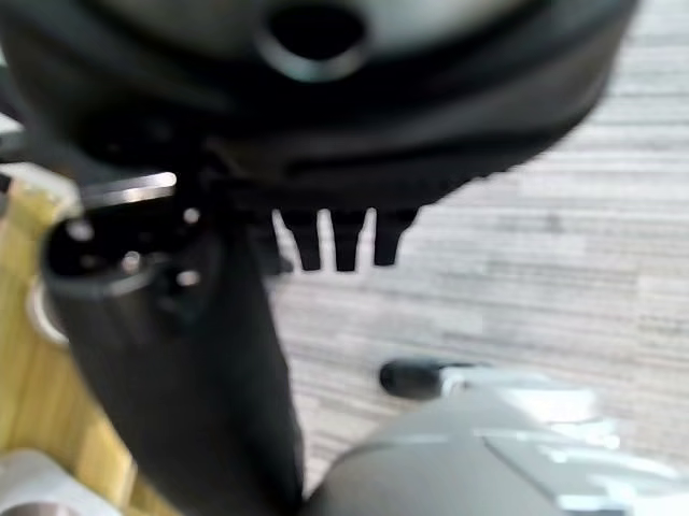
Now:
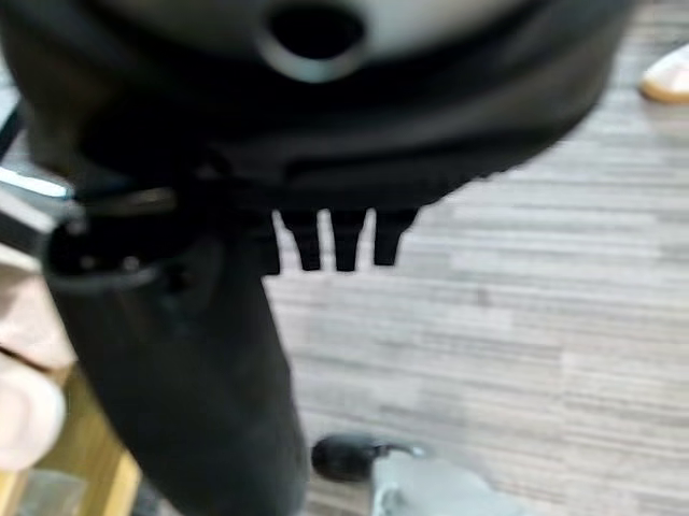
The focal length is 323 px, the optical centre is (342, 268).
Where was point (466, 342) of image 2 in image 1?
[534, 270]
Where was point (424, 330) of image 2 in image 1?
[488, 260]
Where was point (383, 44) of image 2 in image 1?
moved
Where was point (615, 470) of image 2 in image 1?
[688, 388]
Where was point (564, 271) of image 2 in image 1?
[646, 192]
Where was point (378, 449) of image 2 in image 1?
[444, 369]
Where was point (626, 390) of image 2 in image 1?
out of view
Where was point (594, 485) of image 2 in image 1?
[665, 402]
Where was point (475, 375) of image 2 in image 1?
[542, 302]
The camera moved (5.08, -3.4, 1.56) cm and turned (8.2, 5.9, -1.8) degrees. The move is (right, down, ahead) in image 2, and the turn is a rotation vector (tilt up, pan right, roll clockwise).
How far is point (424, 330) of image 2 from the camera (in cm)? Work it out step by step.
Same point in image 1: (488, 260)
Lens distortion: small
Corrected for the turn = (488, 260) rotated by (-8.2, -5.9, 1.8) degrees = (450, 310)
Disparity in x = 450 - 424 = 26 px
Pixels from centre = 450 - 342 = 108 px
Depth = (focal length * move right - pixels from centre * move ahead) / disparity = (323 * 5.08 - 108 * 1.56) / 26 = (1640.84 - 168.48) / 26 = 1472.36 / 26 = 56.6 cm
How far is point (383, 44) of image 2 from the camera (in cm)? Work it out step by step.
Same point in image 1: it moved, so can't triangulate
Depth by eye: about 4.5 cm
